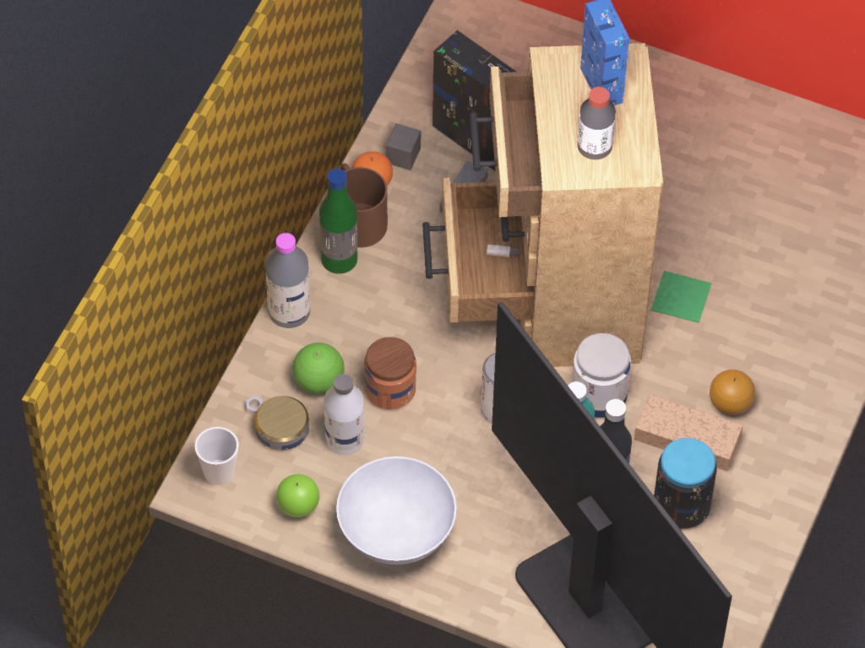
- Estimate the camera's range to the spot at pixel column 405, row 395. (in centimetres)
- 497 cm.
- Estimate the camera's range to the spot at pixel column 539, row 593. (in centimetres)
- 481 cm.
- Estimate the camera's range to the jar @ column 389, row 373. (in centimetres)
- 492 cm.
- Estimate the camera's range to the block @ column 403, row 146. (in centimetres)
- 522 cm.
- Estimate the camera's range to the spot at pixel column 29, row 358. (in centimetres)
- 579 cm.
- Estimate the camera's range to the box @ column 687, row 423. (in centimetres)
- 495 cm.
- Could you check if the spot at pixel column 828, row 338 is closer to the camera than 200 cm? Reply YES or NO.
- NO.
